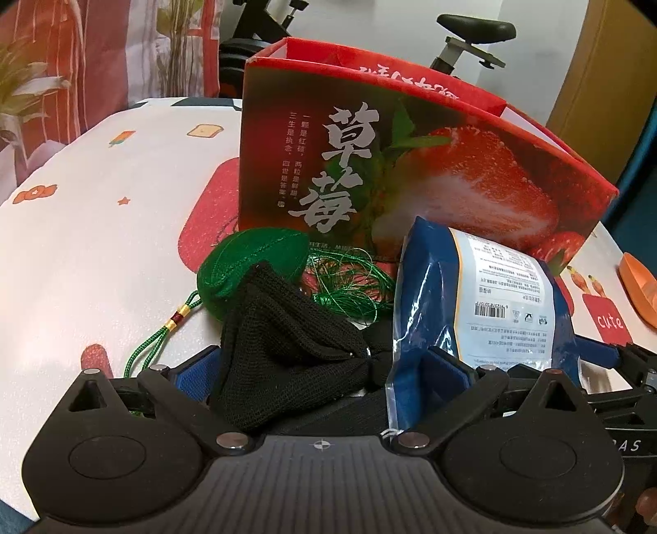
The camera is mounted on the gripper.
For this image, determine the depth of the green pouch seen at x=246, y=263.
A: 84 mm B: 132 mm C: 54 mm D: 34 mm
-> B
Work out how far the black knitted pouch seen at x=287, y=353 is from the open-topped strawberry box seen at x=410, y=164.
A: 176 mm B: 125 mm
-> B
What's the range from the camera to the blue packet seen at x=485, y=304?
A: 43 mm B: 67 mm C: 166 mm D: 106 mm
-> C
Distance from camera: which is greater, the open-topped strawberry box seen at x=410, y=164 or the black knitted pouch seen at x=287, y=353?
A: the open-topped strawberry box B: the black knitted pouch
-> A
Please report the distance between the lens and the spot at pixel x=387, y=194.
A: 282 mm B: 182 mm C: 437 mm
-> B
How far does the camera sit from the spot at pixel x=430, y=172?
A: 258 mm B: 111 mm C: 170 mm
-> C
